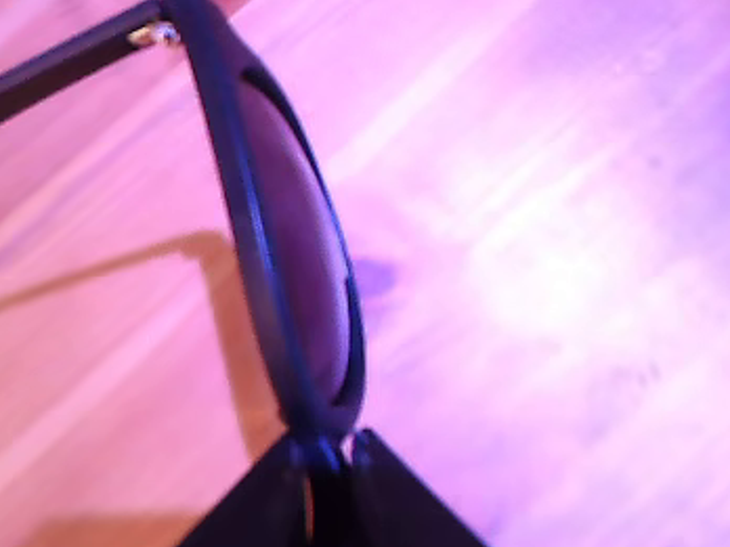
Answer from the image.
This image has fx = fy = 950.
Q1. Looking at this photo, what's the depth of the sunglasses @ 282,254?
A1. The camera is 0.122 m from the sunglasses @ 282,254.

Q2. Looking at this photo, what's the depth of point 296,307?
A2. The camera is 0.122 m from point 296,307.

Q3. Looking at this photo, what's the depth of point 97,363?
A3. The camera is 0.234 m from point 97,363.

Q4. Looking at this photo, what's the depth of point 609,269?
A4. The camera is 0.230 m from point 609,269.

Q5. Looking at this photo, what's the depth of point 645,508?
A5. The camera is 0.220 m from point 645,508.

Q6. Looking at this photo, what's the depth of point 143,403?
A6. The camera is 0.231 m from point 143,403.

